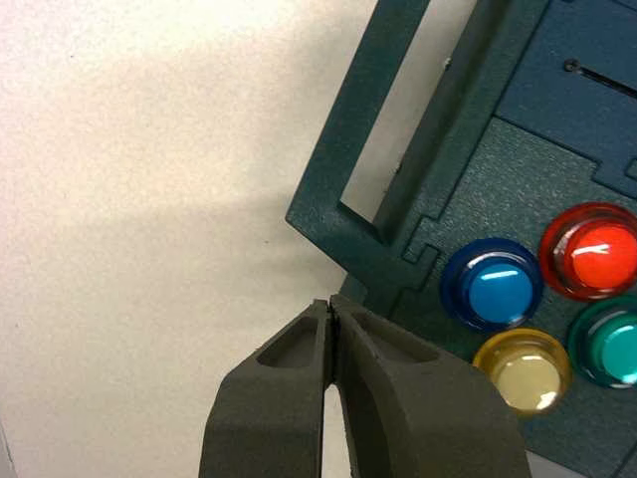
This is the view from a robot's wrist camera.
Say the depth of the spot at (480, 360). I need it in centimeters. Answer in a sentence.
It's roughly 15.4 centimetres from the lens.

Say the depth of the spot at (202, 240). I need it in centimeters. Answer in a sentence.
It's roughly 24.1 centimetres from the lens.

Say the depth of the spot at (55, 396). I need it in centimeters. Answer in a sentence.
It's roughly 26.7 centimetres from the lens.

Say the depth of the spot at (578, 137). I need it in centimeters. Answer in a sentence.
It's roughly 14.2 centimetres from the lens.

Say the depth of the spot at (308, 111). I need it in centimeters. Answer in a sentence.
It's roughly 22.3 centimetres from the lens.

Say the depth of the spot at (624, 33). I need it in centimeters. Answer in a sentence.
It's roughly 13.6 centimetres from the lens.

